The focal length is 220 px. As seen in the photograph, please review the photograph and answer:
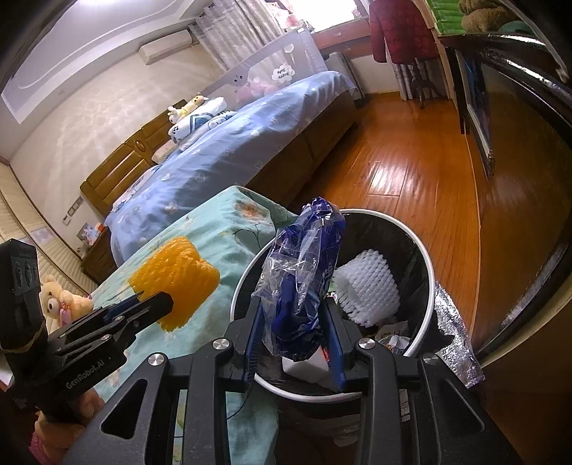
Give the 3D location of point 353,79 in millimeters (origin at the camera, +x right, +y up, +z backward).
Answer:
(613, 1621, -1641)

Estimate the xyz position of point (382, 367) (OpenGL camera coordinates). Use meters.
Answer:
(0.032, -0.042, -0.063)

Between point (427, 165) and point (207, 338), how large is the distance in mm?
1153

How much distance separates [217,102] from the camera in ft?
4.910

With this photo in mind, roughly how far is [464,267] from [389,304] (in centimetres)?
53.4

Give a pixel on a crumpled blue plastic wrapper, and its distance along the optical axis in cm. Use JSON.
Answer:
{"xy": [304, 272], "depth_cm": 10.5}

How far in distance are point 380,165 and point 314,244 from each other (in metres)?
1.135

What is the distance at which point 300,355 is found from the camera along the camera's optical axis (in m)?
0.105

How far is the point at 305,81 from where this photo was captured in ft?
3.730

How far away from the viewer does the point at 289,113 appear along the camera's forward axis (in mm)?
926

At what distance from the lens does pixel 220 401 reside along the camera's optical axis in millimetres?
52

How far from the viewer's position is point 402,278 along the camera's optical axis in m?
0.210

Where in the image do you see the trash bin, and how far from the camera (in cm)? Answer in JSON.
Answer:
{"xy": [425, 272], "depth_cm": 15.4}

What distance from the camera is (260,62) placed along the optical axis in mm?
1456

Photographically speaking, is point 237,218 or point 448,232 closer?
point 237,218

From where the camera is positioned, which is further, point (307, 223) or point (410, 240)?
point (410, 240)

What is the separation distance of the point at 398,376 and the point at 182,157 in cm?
90.2

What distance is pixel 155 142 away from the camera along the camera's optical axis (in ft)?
6.749

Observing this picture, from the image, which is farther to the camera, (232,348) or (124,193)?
(124,193)
